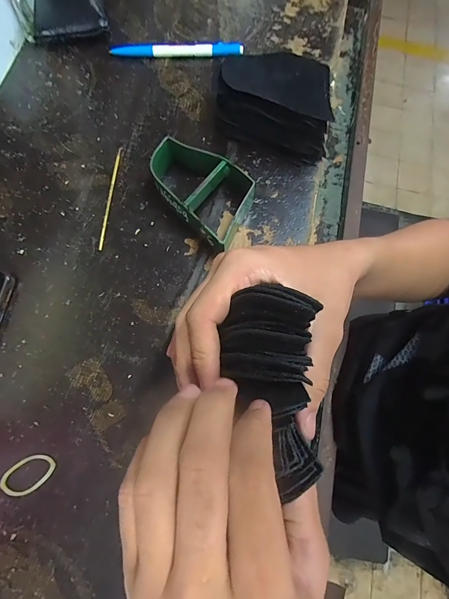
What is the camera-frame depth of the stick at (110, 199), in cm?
28.2
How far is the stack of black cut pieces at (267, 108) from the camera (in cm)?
28.2
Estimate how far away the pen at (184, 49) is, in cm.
33.0
